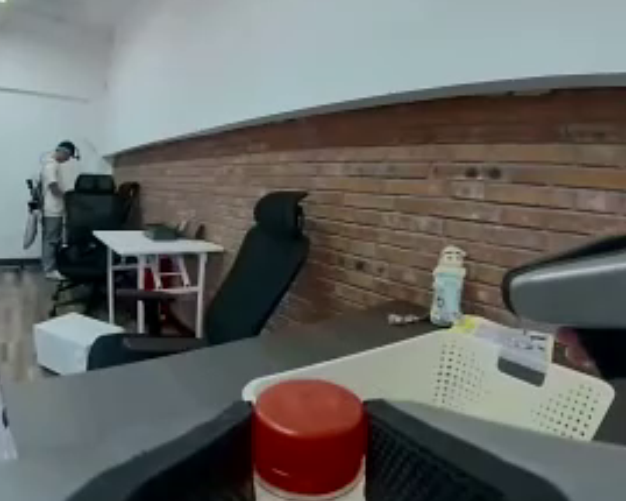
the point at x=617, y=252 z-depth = 14 cm
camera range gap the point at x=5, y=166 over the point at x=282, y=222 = 200 cm
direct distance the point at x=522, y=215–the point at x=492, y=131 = 26 cm
